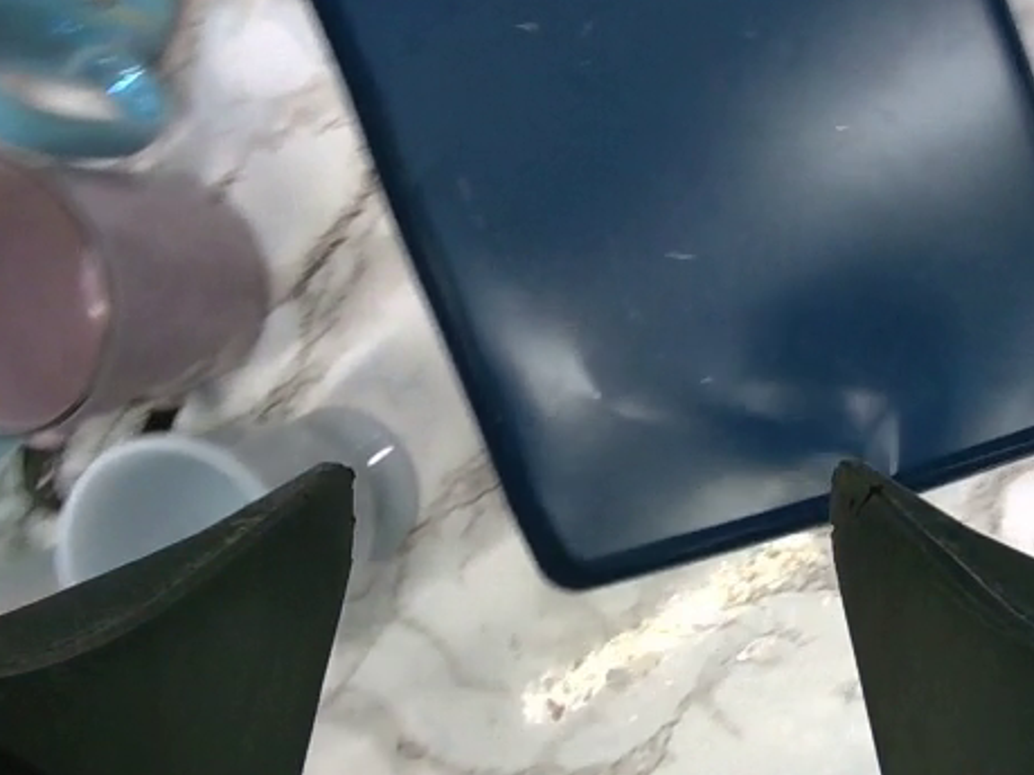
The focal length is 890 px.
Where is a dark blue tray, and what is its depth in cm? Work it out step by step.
Position in the image: (697, 98)
Edge pixels: (406, 241), (1010, 23)
Span in the image = √((1010 − 406)² + (241 − 23)²) = 642 px
True span ≈ 21.8 cm
Distance from the camera = focal length × true span ÷ span in the image = 890 × 21.8 ÷ 642 = 30.2 cm
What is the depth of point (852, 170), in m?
0.294
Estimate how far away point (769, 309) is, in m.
0.307
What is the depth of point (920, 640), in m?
0.103
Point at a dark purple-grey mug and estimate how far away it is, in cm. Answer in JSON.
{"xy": [66, 294], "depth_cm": 34.0}
